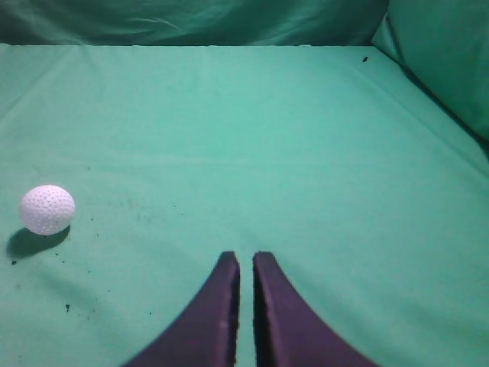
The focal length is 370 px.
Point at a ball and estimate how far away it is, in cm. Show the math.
Location: (46, 209)
Edge pixels: (47, 185), (47, 235)
Size in pixels = 235 − 185 = 50 px
Real size ≈ 4.0 cm
Distance = focal length × real size ÷ size in pixels = 370 × 4.0 ÷ 50 = 29.6 cm
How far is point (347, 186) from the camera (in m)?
0.36
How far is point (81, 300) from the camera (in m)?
0.26
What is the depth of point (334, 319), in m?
0.25
